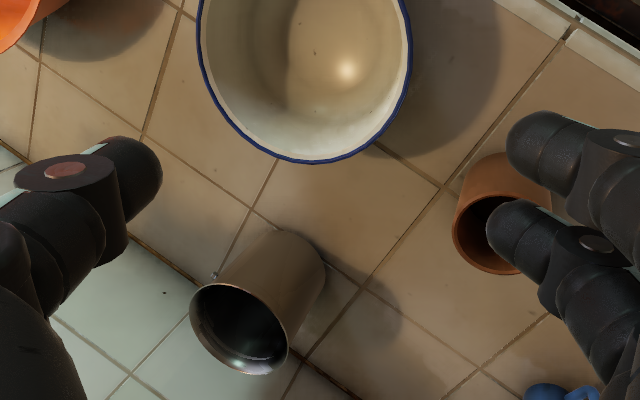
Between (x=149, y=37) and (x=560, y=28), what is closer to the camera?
(x=560, y=28)

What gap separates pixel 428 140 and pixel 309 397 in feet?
1.11

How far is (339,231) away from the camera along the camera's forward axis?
1.613 feet

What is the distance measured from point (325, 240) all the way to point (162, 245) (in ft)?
0.75

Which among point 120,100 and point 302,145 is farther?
point 120,100

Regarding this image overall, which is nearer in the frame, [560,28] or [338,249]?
[560,28]

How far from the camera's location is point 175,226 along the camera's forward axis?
577mm

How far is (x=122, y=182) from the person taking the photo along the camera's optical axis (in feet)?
0.44

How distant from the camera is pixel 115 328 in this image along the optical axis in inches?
20.25

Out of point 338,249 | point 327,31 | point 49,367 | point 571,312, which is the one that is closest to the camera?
point 49,367

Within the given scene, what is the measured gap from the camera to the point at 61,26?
510 millimetres

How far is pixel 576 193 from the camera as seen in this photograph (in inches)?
4.86

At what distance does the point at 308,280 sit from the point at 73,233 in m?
0.38

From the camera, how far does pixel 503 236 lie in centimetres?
15.0

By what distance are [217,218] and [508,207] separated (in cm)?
43.3

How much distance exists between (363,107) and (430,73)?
62 mm

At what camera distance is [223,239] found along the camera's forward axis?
1.828ft

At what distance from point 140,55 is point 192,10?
0.08 m

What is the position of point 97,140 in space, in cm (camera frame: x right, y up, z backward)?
(-26.6, 7.1, -56.3)

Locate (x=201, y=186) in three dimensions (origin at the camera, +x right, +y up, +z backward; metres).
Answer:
(-0.134, 0.015, -0.535)

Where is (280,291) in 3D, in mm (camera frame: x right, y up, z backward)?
(-36, -85, -435)

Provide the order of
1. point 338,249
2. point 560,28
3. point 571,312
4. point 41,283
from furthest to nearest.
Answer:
point 338,249 > point 560,28 > point 571,312 > point 41,283

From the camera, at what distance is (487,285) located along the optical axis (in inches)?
17.93
